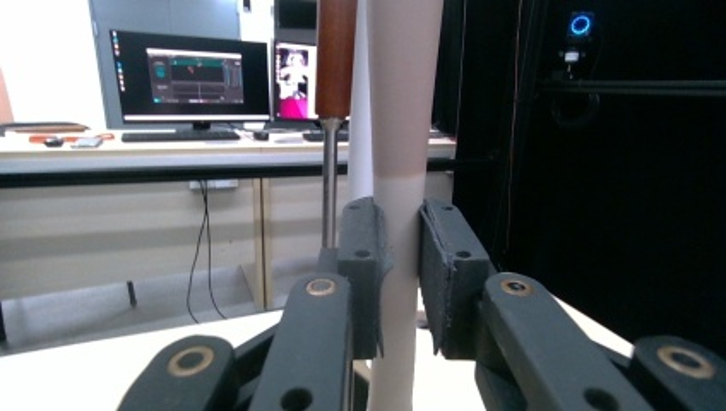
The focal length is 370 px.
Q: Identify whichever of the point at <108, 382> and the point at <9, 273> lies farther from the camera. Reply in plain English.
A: the point at <9, 273>
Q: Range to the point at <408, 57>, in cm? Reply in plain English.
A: 8.1 centimeters, roughly.
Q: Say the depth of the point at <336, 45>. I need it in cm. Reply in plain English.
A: Roughly 16.1 centimeters.
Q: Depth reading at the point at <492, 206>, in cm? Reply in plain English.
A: It's 150.0 centimeters away.
